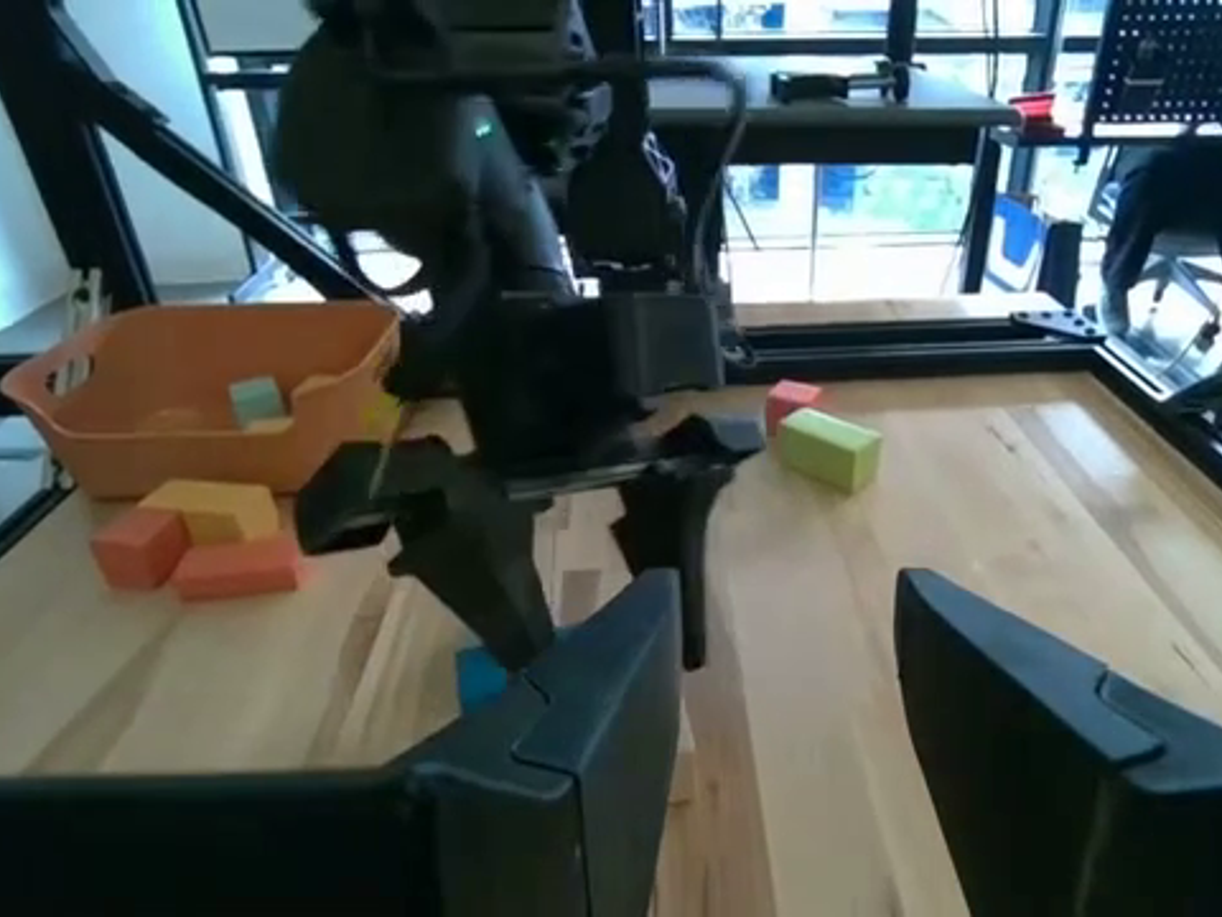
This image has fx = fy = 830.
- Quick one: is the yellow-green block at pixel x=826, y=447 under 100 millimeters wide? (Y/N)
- Y
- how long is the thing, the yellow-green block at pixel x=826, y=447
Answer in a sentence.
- The longest visible dimension of the yellow-green block at pixel x=826, y=447 is 6.5 centimeters.
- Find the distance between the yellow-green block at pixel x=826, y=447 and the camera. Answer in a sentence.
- The depth of the yellow-green block at pixel x=826, y=447 is 51.9 centimeters.
